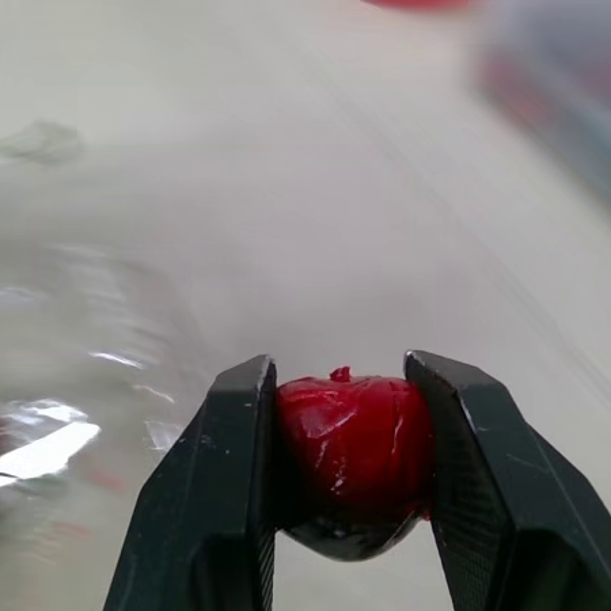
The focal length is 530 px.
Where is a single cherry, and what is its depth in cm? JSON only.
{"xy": [353, 448], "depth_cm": 7.6}
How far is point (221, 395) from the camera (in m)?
0.07
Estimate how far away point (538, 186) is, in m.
0.38
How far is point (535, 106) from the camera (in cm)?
36.3
